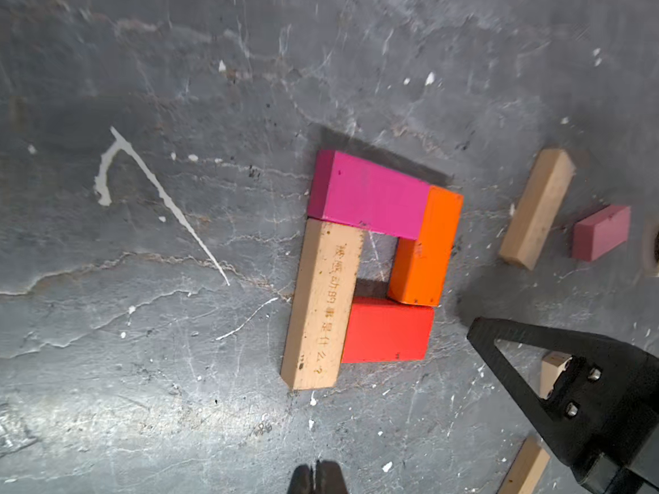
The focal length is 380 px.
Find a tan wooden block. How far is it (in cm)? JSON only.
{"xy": [323, 284], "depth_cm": 17.4}
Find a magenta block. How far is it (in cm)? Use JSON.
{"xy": [369, 197], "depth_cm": 17.6}
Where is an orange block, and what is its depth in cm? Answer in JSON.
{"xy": [421, 260], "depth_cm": 20.3}
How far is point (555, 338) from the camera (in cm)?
21.7
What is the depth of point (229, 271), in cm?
16.5
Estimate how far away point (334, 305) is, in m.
0.18
